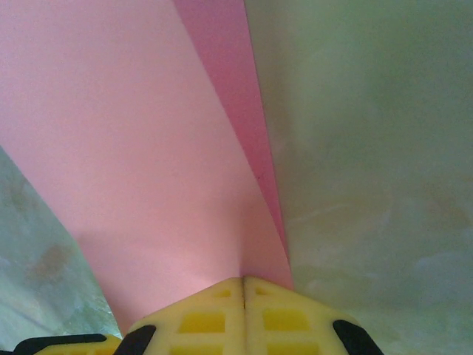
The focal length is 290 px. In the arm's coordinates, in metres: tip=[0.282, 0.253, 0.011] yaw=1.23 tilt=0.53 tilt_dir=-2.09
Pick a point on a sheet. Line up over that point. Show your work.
Sheet: pixel (126, 148)
Going straight down, the gripper lands at: (246, 287)
Gap right in the image ~ -0.042 m
Gap up in the image ~ 0.043 m
Image right, in the arm's axes = (cos(yaw), sin(yaw)) = (cos(1.23), sin(1.23)) = (0.334, 0.942)
Image up, in the arm's axes = (-sin(yaw), cos(yaw)) = (-0.942, 0.334)
Move = gap right * image right + gap up * image up = -0.042 * (0.334, 0.942) + 0.043 * (-0.942, 0.334) = (-0.055, -0.025) m
Goal = tip + move = (0.282, 0.253) + (-0.055, -0.025) = (0.227, 0.228) m
Length of the move = sqrt((-0.055)**2 + (-0.025)**2) = 0.060 m
Lined up before the move (within 0.02 m)? 0.060 >= 0.02, so no
